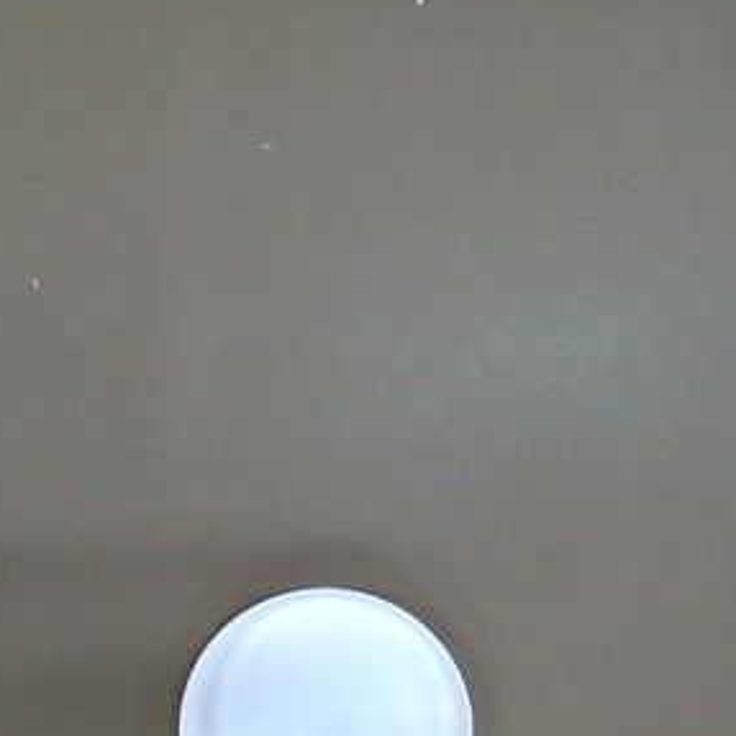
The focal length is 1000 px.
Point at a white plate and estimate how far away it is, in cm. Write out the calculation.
Pixel: (326, 691)
Endpoints: (180, 732), (470, 732)
Apparent span = 470 - 180 = 290 px
True span: about 18.3 cm
Depth = focal length * true span / apparent span = 1000 * 18.3 / 290 = 63.1 cm
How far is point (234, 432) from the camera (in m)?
0.624
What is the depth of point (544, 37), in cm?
60.5
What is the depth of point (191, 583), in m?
0.631
